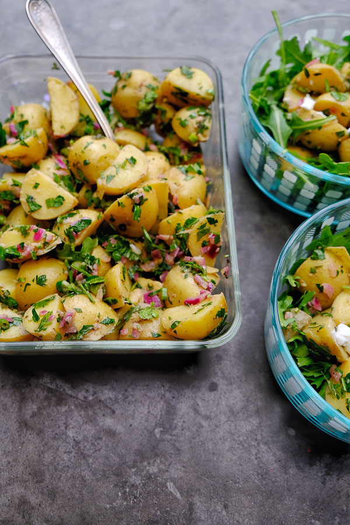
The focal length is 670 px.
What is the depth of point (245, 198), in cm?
59.0
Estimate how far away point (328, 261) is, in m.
0.488
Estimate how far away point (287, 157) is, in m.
0.513
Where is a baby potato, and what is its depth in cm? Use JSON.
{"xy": [195, 318], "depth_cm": 44.7}
